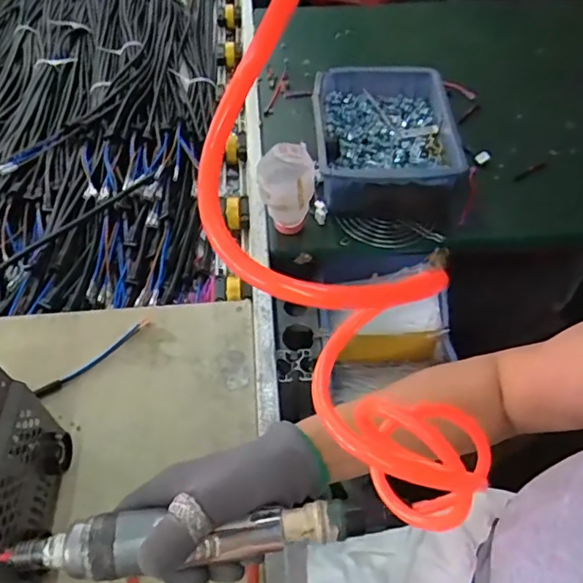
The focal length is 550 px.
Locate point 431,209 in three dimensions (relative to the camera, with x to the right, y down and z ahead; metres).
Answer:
(0.185, -0.109, 0.730)

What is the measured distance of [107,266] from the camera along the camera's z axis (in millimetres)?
766

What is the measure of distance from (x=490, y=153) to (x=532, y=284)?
310 mm

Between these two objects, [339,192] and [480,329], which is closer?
[339,192]

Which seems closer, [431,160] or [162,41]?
[431,160]

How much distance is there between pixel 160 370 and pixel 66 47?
81.4 cm

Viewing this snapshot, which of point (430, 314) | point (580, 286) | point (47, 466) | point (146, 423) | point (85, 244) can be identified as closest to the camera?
point (47, 466)

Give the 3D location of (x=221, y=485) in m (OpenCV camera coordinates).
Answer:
(-0.048, 0.132, 0.378)

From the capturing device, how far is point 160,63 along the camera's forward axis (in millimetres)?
1079

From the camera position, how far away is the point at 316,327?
26.93 inches

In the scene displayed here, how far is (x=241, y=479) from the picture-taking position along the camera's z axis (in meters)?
0.379

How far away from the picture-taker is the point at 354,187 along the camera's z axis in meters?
0.689

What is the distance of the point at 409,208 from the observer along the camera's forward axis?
726 millimetres

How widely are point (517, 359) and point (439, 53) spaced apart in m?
0.935

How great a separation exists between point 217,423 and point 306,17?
30.62 inches

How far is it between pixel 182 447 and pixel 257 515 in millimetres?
214

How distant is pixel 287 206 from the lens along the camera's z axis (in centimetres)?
65.6

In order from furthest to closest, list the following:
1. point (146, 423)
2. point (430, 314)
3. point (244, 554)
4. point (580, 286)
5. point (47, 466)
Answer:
point (580, 286) > point (430, 314) > point (146, 423) > point (47, 466) > point (244, 554)

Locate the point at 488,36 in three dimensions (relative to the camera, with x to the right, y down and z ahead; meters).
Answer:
(0.389, -0.505, 1.095)

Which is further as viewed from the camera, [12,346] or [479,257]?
[479,257]

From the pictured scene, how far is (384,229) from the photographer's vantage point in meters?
0.723

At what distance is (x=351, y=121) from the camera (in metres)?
0.779

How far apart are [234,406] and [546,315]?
0.714m
